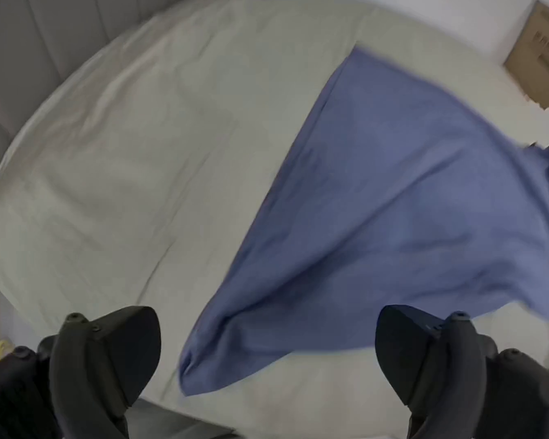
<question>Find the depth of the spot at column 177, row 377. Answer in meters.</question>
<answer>The depth is 0.137 m.</answer>
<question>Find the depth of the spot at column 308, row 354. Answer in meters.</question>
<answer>The depth is 0.153 m.</answer>
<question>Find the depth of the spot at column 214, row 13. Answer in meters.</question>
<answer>The depth is 0.386 m.</answer>
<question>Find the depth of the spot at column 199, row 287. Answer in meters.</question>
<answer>The depth is 0.167 m.</answer>
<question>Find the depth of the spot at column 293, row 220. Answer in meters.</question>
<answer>The depth is 0.193 m.</answer>
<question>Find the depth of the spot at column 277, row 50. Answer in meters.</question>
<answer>The depth is 0.307 m.</answer>
